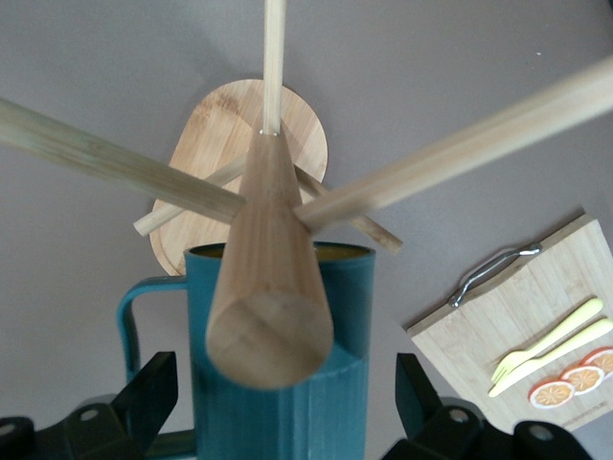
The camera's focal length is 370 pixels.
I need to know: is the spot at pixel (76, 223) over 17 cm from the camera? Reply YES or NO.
YES
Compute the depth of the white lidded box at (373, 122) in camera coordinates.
Not found
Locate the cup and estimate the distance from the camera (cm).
(289, 422), 11.0 cm
